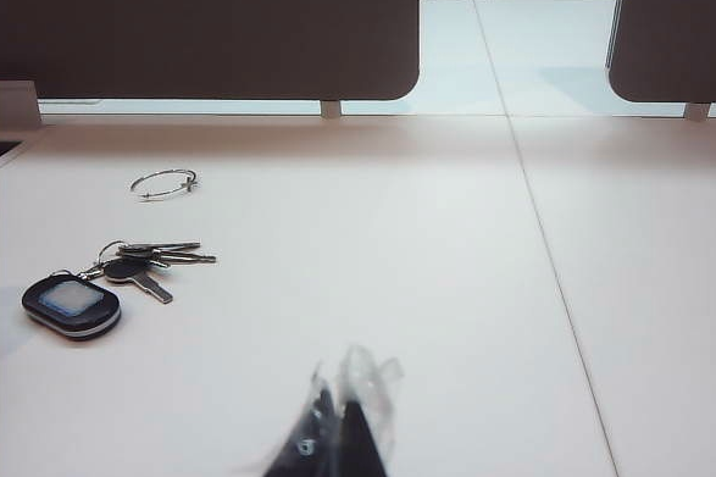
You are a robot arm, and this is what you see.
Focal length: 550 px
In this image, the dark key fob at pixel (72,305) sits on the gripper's left.
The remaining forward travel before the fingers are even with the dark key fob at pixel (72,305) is 7.7 inches.
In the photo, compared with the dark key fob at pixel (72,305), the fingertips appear lower.
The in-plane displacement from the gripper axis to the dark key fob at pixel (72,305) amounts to 7.2 inches left and 5.7 inches down.
